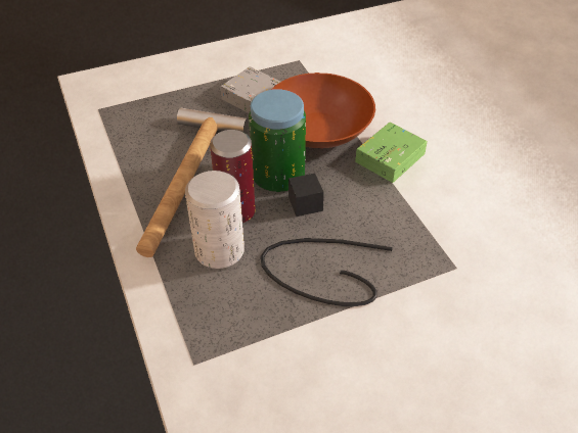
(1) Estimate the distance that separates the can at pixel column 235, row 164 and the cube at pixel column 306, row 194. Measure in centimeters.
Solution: 12.1
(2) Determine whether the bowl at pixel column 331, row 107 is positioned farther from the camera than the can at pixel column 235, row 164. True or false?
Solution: True.
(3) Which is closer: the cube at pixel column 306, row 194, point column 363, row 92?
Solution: cube at pixel column 306, row 194
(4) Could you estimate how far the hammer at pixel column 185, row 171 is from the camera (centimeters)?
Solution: 99.3
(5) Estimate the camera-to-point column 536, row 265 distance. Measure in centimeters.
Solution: 90.4
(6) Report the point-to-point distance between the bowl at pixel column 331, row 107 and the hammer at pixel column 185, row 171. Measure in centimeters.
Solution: 27.9
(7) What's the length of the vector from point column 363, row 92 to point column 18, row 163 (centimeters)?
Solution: 125.7
